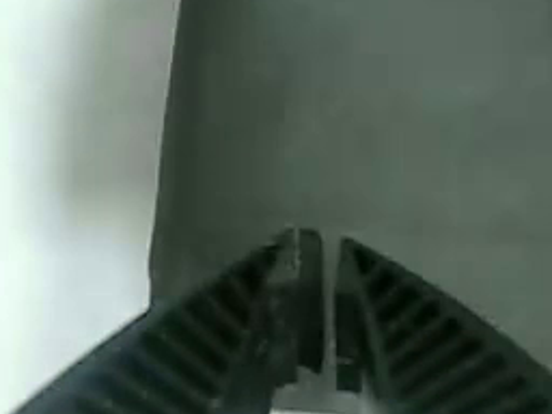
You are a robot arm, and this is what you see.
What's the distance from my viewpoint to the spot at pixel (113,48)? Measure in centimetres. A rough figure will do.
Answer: 27 centimetres
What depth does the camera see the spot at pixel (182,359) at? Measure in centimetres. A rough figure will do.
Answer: 11 centimetres
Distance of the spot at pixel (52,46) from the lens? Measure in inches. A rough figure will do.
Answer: 11 inches
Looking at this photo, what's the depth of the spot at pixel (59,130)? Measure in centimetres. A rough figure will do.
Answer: 27 centimetres
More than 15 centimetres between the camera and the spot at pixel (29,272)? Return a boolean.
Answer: True
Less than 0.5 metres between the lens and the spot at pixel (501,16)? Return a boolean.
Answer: True
